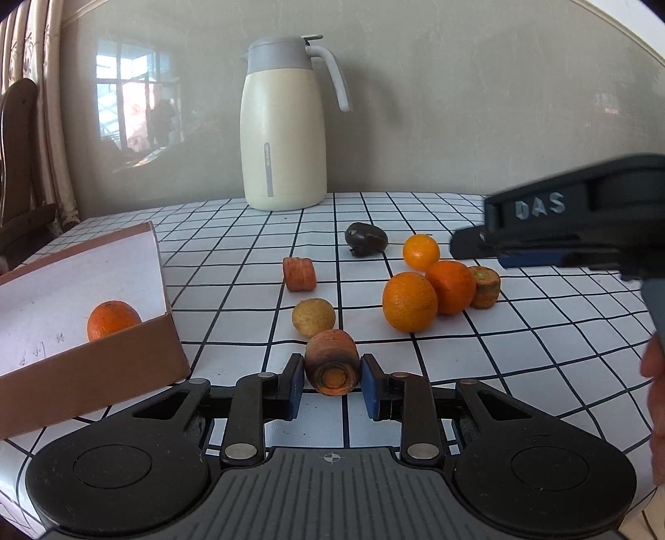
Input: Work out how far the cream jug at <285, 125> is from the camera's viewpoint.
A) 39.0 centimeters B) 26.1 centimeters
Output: A) 39.0 centimeters
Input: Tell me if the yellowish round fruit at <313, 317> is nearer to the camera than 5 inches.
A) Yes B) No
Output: B) No
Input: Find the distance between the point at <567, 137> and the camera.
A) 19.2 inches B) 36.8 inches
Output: A) 19.2 inches
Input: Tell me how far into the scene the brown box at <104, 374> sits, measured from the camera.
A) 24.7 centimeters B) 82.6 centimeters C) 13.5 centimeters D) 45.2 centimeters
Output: C) 13.5 centimeters
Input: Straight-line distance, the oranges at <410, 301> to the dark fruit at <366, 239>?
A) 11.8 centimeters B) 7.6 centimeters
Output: A) 11.8 centimeters
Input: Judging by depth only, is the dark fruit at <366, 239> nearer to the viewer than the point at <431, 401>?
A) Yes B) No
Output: B) No
